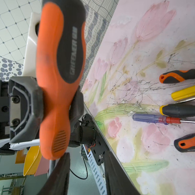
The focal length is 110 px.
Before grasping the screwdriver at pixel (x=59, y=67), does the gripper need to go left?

Yes.

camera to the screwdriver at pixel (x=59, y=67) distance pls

65 millimeters.

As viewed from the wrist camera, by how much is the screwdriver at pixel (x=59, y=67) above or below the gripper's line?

Up 73 millimeters.

